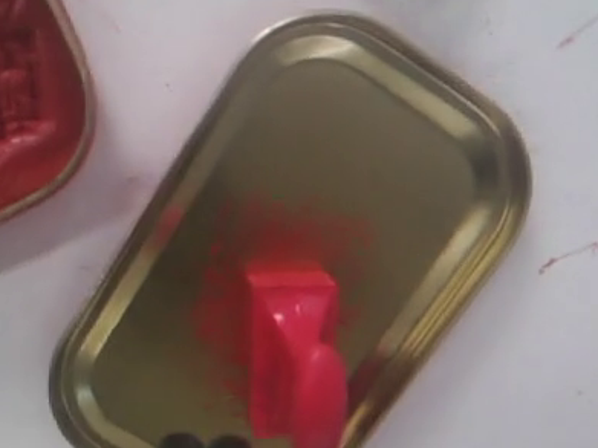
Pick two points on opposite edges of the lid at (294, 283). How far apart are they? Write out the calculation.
Physical span ≈ 8.7 cm
Opposite edges: (159, 189), (417, 369)
Apparent span = √((417 - 159)² + (369 - 189)²) = 315 px
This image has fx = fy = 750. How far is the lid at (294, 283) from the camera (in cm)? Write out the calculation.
Distance = focal length × physical span / apparent span = 750 × 8.7 / 315 = 20.7 cm
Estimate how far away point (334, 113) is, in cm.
19.5
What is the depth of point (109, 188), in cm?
19.8
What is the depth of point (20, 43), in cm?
18.4
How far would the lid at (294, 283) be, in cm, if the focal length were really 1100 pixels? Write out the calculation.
Distance = focal length × physical span / apparent span = 1100 × 8.7 / 315 = 30.4 cm
